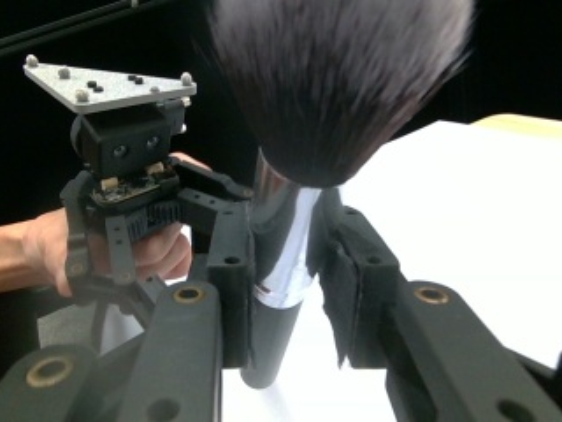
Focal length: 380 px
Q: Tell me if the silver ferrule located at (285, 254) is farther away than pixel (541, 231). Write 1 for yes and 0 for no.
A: 0
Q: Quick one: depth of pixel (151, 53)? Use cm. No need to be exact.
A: The camera sees pixel (151, 53) at a depth of 104 centimeters.
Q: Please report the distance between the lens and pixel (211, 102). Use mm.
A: In this image, the depth of pixel (211, 102) is roughly 1125 millimeters.
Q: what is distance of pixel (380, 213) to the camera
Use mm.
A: From the viewpoint of this photo, pixel (380, 213) is 395 millimeters away.
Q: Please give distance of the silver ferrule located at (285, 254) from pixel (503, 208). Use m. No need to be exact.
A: The actual distance between the silver ferrule located at (285, 254) and pixel (503, 208) is close to 0.32 meters.
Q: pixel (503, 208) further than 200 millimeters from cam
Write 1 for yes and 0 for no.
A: 1
